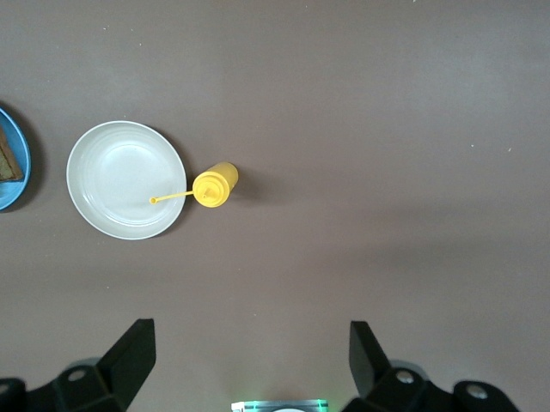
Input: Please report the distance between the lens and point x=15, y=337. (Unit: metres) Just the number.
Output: 0.635
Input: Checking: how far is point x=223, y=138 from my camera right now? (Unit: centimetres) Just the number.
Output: 55.2
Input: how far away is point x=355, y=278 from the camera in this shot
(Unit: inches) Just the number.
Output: 23.9
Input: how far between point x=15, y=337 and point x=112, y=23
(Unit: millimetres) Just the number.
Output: 605
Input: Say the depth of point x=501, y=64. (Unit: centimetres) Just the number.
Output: 52.6
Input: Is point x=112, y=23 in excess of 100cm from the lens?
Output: no
